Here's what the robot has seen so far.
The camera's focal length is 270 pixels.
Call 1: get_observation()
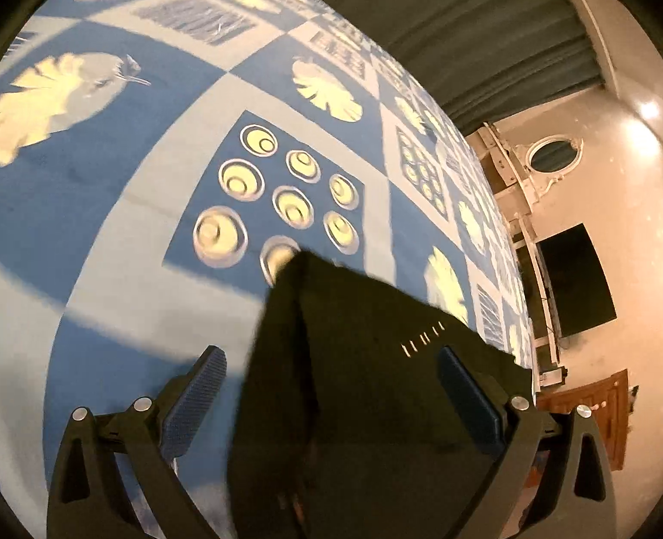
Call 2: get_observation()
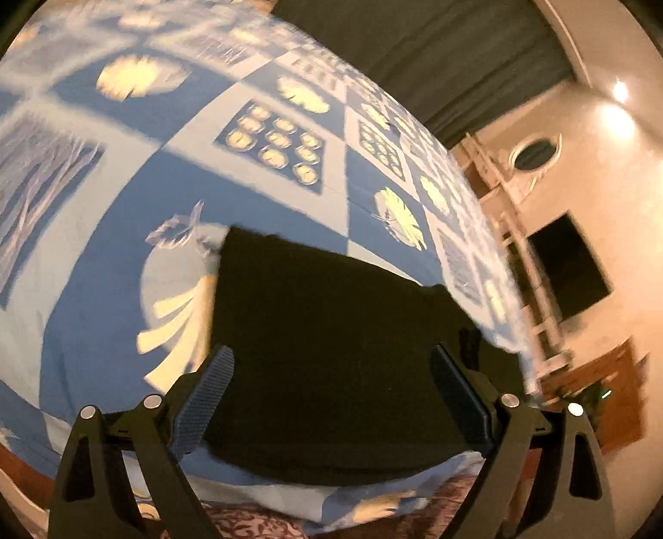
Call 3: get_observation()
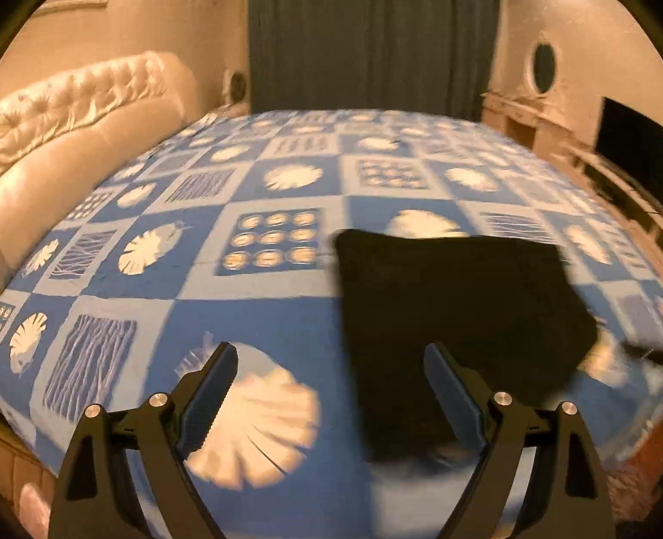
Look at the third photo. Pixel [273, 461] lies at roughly 15.9 cm from the camera.
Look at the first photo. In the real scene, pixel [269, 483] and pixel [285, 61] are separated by 41.9 cm, point to point.
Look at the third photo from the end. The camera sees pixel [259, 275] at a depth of 14.9 cm.
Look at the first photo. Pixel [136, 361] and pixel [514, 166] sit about 311.7 cm from each other.
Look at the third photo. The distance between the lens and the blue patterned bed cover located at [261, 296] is 29.2 cm.
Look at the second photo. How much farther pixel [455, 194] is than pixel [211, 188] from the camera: 67.4 cm.
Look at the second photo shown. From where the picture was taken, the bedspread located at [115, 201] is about 14.2 cm away.
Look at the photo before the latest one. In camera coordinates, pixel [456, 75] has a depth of 211.1 cm.
